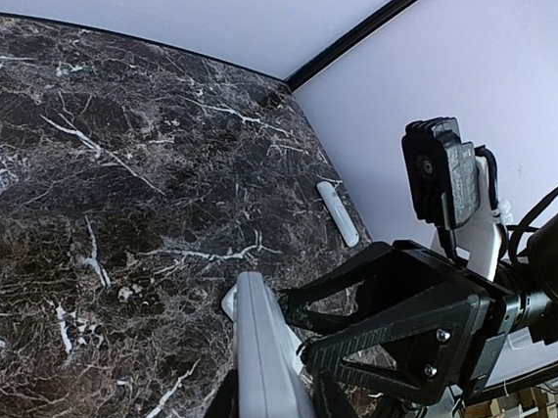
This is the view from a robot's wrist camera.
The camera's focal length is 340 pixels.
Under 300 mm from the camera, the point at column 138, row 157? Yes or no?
No
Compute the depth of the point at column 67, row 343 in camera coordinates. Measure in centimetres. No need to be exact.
Maybe 22 cm.
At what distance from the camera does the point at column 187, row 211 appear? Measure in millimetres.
Roughly 390 mm.
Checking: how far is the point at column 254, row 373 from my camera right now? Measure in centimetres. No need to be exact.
Roughly 8 cm.
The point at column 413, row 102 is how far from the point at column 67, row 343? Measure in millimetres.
Roughly 821 mm in a straight line.
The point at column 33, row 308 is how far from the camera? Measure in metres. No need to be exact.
That's 0.21 m.
